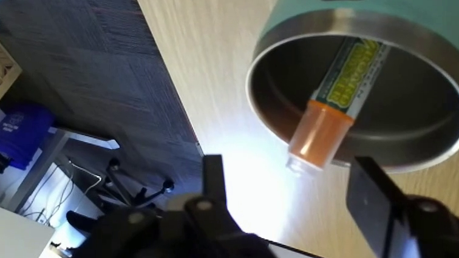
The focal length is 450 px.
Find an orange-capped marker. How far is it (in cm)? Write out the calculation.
Position in the image: (337, 101)
Edge pixels: (313, 94), (356, 116)
Apparent size = sqrt((356 - 313)^2 + (116 - 94)^2) = 48 px
True size ≈ 2.1 cm
Distance = focal length * true size / apparent size = 450 * 2.1 / 48 = 19.7 cm
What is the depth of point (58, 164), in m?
3.027
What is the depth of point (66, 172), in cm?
309.9
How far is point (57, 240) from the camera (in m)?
2.338
